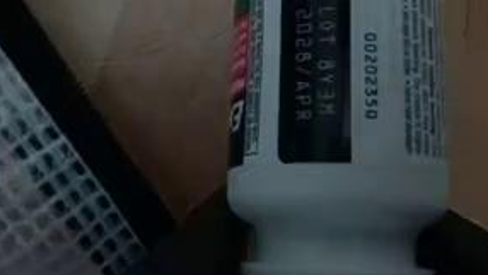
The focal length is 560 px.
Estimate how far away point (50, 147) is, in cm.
10.2
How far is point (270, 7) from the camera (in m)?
0.087
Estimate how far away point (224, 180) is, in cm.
11.2
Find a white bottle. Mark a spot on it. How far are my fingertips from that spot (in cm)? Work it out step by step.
Where the fingertips would meet: at (323, 212), depth: about 10.9 cm
White bottle: at (338, 101), depth: about 8.1 cm
Forward = object depth - fingertip depth = 8.1 - 10.9 = -2.8 cm
Right of the fingertips: about -0.1 cm
Down from the fingertips: about -2.1 cm
Straight-line distance = sqrt(forward^2 + right^2 + down^2) = sqrt((-2.8)^2 + (-0.1)^2 + (-2.1)^2) = 3.5 cm
